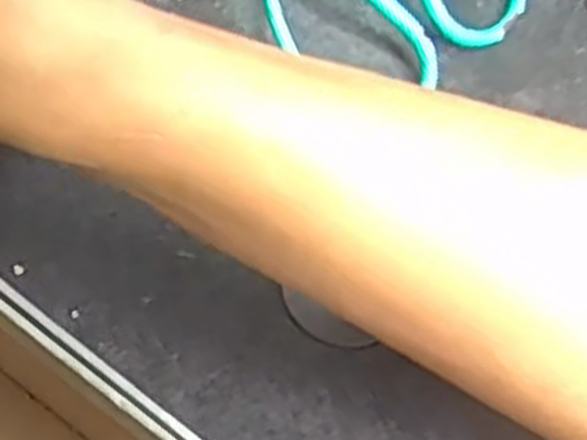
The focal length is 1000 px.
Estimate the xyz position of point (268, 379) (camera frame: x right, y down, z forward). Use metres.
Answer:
(-0.009, 0.054, 0.336)

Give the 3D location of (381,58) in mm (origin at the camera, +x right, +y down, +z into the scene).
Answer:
(34, -63, 408)

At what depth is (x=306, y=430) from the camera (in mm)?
332

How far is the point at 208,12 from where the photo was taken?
1.337 ft

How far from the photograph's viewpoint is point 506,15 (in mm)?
408

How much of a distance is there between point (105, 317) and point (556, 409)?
16.4 cm

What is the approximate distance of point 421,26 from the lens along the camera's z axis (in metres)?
0.395

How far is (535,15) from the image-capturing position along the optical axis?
416 millimetres

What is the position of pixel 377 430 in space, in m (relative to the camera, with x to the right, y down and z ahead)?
(0.028, 0.071, 0.336)

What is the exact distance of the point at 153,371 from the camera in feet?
1.099

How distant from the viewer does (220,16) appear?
1.326ft

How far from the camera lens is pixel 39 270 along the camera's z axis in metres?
0.343

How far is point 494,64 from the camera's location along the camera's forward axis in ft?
1.329
